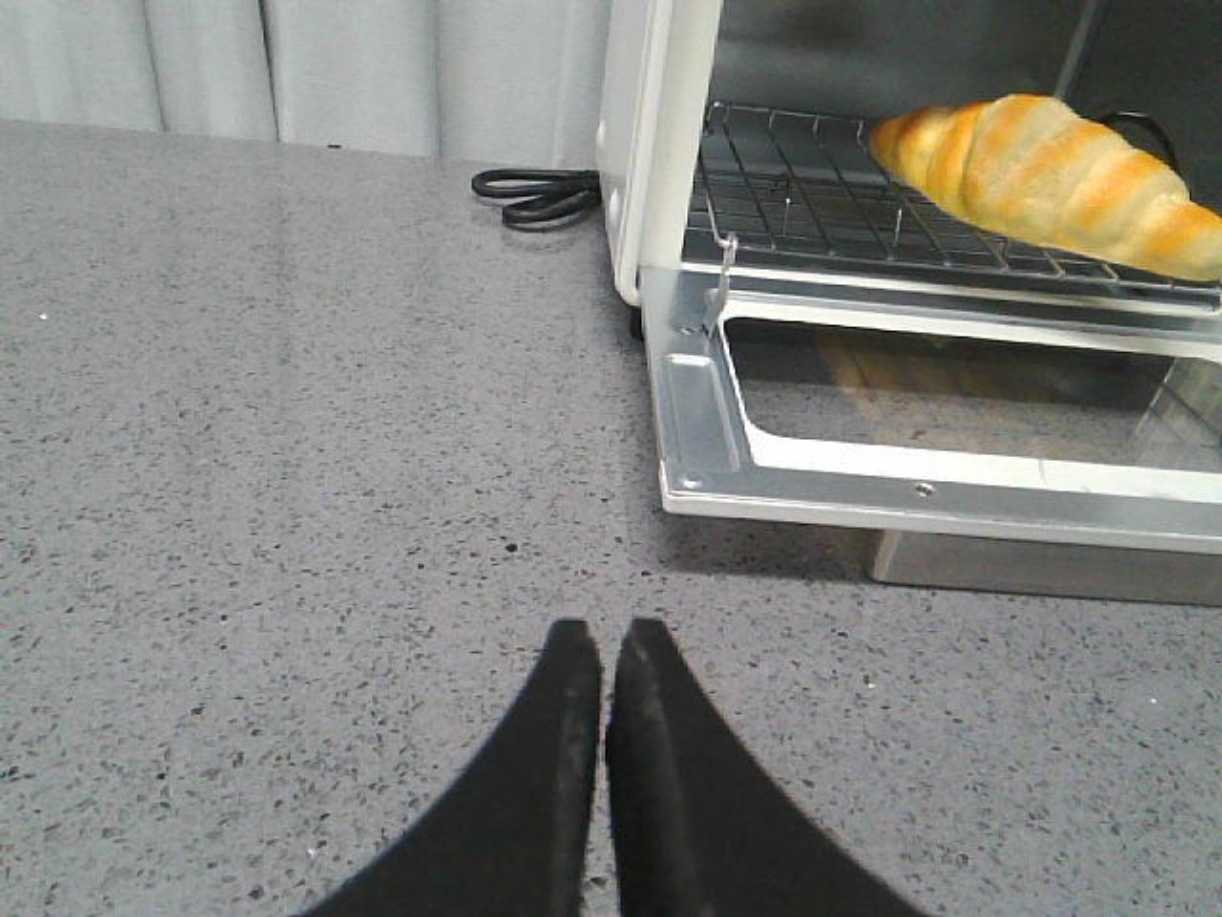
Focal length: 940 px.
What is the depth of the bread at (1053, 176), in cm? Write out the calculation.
Real size ~ 5.2 cm
Endpoints: (1035, 242), (1072, 112)
Size in pixels = sqrt((1072 - 1035)**2 + (242 - 112)**2) = 135 px
Distance from the camera = focal length * real size / size in pixels = 940 * 5.2 / 135 = 36.2 cm
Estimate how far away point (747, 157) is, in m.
0.569
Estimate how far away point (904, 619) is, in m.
0.302
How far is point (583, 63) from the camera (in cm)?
62.7
